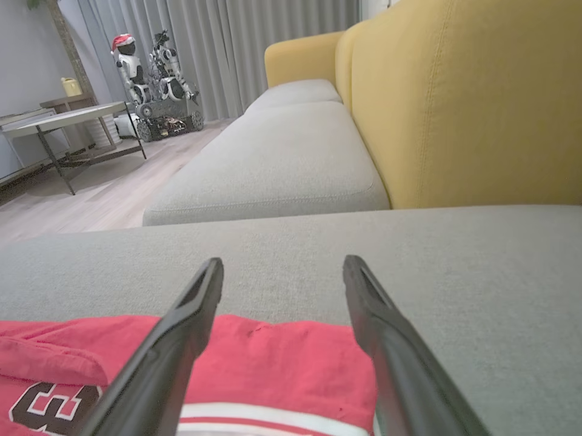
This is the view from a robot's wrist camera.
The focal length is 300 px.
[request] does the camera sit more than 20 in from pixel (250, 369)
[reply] No.
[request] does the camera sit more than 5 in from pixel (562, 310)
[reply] Yes.
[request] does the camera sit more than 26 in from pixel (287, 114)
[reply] Yes.
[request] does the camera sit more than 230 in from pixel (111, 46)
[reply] No.
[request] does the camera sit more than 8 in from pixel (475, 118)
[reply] Yes.
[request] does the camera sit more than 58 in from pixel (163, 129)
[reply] Yes.
